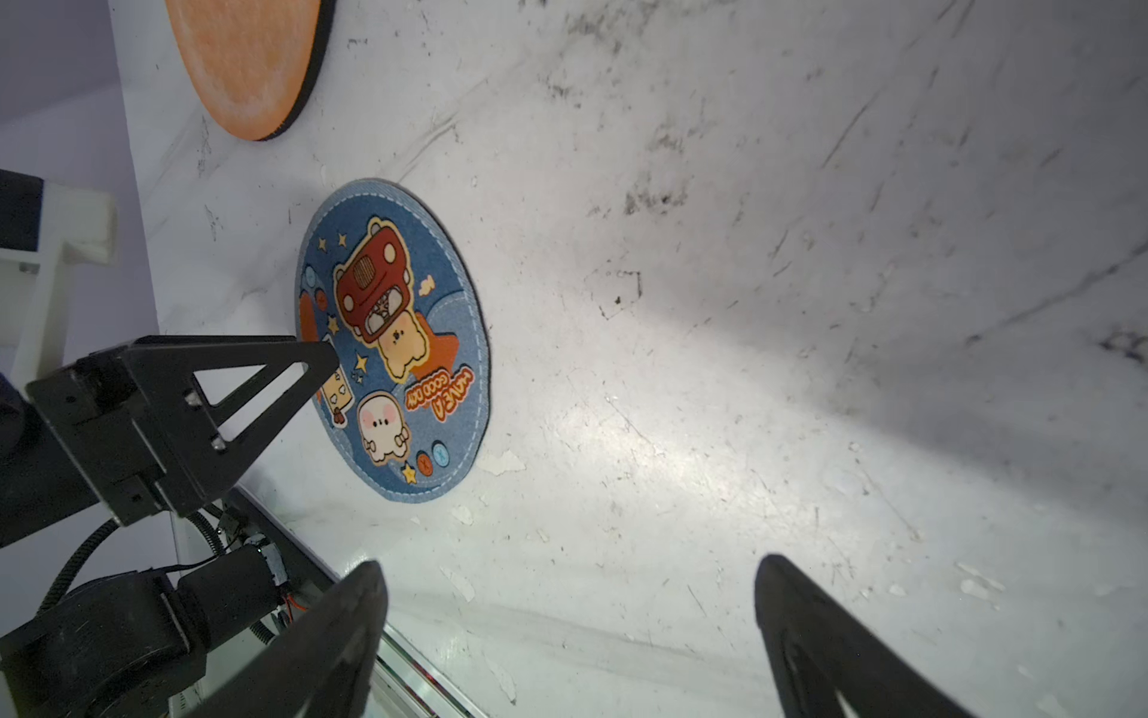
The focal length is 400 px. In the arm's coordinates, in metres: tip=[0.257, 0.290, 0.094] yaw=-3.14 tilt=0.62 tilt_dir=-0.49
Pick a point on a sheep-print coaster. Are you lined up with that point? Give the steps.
Sheep-print coaster: pixel (388, 303)
Spot straight below the gripper: (675, 458)
Offset right in the picture ~ -0.170 m
Offset up in the picture ~ 0.050 m
Picture right, in the arm's axes = (cos(yaw), sin(yaw)) = (cos(-3.14), sin(-3.14)) = (-1.000, -0.002)
Picture up, in the arm's axes = (-sin(yaw), cos(yaw)) = (0.002, -1.000)
Move = offset right * picture right + offset up * picture up = -0.170 * (-1.000, -0.002) + 0.050 * (0.002, -1.000) = (0.170, -0.050) m
Target = tip + move = (0.257, 0.290) + (0.170, -0.050) = (0.427, 0.240) m
Distance to move = sqrt(0.170**2 + (-0.050)**2) = 0.177 m
Lined up (within 0.02 m)? 0.177 >= 0.02, so no
